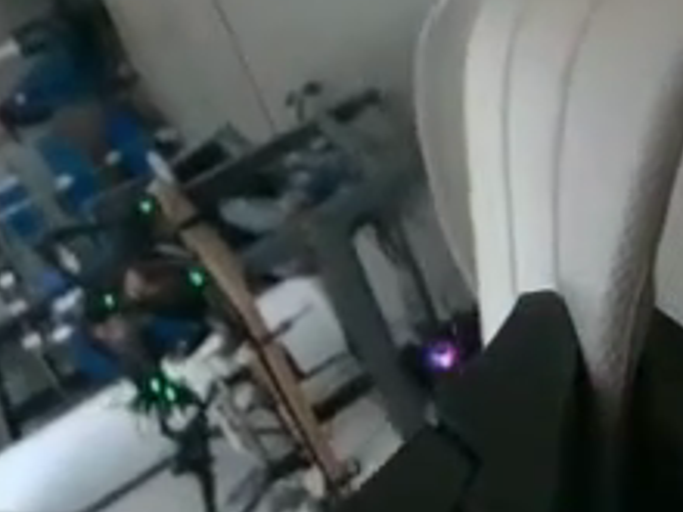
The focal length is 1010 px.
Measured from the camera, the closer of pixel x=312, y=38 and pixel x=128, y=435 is pixel x=312, y=38.
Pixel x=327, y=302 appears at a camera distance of 3.38 m.
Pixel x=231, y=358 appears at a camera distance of 3.40 m.
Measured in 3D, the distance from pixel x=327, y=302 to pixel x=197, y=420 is 0.76 m.
